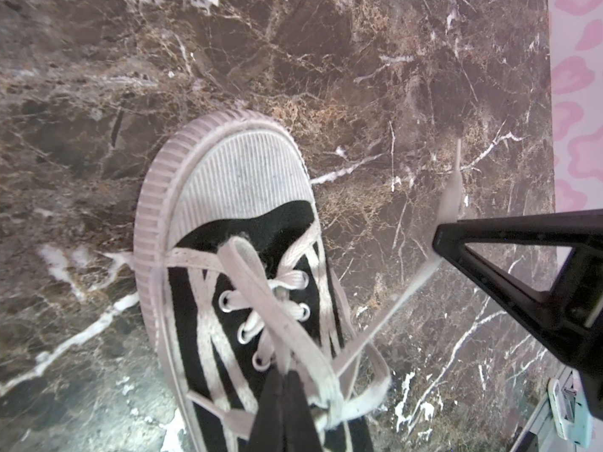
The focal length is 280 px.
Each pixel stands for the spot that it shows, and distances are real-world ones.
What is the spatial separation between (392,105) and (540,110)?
1.164ft

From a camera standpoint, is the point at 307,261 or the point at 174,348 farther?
the point at 307,261

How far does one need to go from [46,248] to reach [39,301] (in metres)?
0.021

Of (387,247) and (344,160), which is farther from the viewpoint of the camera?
(387,247)

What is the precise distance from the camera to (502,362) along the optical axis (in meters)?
0.406

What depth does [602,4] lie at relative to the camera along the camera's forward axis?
460 millimetres

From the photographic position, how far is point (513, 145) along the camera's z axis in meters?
0.400

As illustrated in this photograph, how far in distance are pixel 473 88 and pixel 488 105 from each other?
0.038 meters

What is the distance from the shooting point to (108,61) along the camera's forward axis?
4.94 inches

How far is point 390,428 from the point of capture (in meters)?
0.264

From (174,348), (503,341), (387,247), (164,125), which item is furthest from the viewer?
(503,341)

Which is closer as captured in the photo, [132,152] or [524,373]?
[132,152]

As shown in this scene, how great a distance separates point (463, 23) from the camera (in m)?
0.313

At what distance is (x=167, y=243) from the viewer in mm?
112

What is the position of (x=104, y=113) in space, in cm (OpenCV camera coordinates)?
(-9.2, -4.9, 12.5)

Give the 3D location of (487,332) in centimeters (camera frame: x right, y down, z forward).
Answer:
(23.0, 12.4, 37.4)

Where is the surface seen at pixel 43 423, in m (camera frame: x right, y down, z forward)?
(-0.113, 0.081, 0.116)

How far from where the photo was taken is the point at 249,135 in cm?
12.7

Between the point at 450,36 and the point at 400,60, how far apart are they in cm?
9.2

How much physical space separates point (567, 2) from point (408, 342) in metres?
0.579

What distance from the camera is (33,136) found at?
11.0 cm

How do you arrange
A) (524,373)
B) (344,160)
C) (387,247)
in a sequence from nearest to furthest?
(344,160)
(387,247)
(524,373)

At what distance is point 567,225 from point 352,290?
0.426ft
